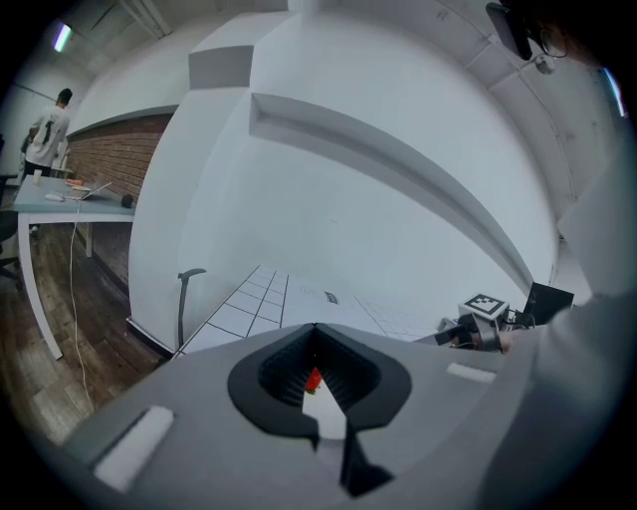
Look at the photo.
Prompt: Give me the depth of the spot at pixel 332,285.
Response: 28.8 in

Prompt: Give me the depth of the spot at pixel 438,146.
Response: 20.1 in

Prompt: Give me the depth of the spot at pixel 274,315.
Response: 11.4 in

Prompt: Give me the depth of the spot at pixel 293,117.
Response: 23.1 in

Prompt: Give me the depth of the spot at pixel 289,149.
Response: 25.1 in

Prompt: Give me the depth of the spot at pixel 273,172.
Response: 25.6 in

